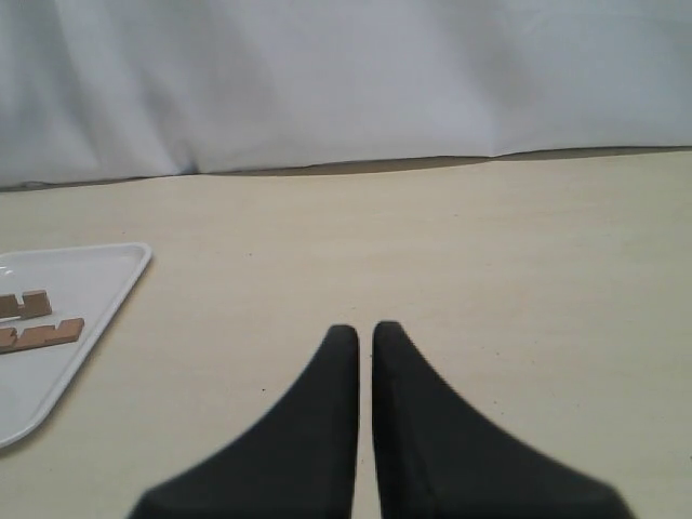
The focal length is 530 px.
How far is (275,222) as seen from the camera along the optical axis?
0.608m

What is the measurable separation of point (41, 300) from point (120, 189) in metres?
0.282

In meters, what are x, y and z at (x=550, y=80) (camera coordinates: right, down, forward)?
(0.239, -0.183, 0.622)

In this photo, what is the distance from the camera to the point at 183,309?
48.0 centimetres

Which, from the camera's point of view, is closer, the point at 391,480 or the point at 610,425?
the point at 391,480

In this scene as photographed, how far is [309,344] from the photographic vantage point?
421mm

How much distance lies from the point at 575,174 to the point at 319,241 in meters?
0.314

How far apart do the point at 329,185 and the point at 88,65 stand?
1.121ft

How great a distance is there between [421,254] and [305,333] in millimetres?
147

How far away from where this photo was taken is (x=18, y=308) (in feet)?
1.625

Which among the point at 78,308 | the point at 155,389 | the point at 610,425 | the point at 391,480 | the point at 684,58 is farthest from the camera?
the point at 684,58

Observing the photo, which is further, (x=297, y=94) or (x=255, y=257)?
(x=297, y=94)

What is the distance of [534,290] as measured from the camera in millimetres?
449

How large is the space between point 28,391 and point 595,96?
25.25 inches

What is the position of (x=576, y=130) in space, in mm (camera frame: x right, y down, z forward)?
(281, -131, 652)

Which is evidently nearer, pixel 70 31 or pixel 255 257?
pixel 255 257

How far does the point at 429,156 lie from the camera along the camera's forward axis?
690 mm

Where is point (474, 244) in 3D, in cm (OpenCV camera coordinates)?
(12.6, 0.7, 52.0)

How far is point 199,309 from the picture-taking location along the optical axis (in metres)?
0.477

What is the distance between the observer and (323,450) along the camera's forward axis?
6.7cm

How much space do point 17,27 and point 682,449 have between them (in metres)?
0.794

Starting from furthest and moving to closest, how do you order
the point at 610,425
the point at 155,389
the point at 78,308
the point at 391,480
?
the point at 78,308
the point at 155,389
the point at 610,425
the point at 391,480

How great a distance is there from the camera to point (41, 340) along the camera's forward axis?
0.459 m
